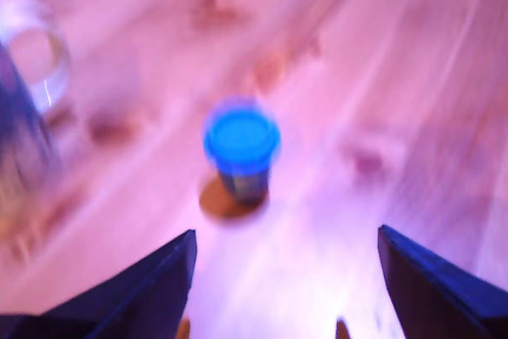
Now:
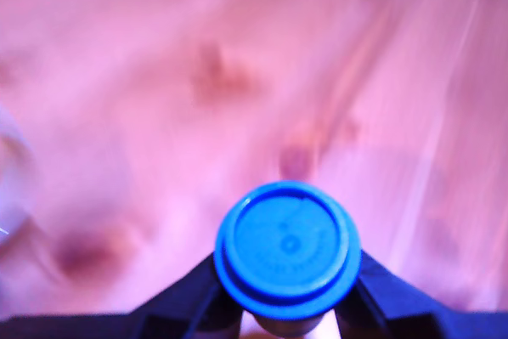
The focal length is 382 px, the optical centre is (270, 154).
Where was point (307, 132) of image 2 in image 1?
[279, 48]
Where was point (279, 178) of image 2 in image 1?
[254, 82]
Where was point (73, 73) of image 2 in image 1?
[97, 8]
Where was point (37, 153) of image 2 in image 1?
[73, 63]
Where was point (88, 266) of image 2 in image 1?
[111, 133]
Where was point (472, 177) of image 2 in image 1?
[409, 79]
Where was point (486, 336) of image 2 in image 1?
on the gripper
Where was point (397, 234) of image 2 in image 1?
[339, 117]
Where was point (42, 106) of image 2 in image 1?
[75, 32]
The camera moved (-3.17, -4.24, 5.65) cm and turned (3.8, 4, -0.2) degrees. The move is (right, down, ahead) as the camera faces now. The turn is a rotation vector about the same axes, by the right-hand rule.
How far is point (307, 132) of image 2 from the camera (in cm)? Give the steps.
Same point in image 1: (279, 48)
Lens distortion: small
With the camera's turn undone = (279, 48) rotated by (-3.8, -4, 0.2) degrees = (253, 75)
Disparity in y = 75 − 132 = -57 px
Pixels from centre = 75 − 154 = -79 px
Depth = (focal length × move down − pixels from centre × move ahead) / disparity = (382 × (-4.24) − (-79) × 5.65) / (-57) = (-1619.68 − (-446.35)) / (-57) = -1173.33 / (-57) = 20.6 cm
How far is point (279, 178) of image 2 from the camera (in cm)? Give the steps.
Same point in image 1: (254, 82)
Lens distortion: small
With the camera's turn undone = (254, 82) rotated by (-3.8, -4, 0.2) degrees = (228, 108)
Disparity in y = 108 − 178 = -70 px
Pixels from centre = 108 − 154 = -46 px
Depth = (focal length × move down − pixels from centre × move ahead) / disparity = (382 × (-4.24) − (-46) × 5.65) / (-70) = (-1619.68 − (-259.9)) / (-70) = -1359.78 / (-70) = 19.4 cm
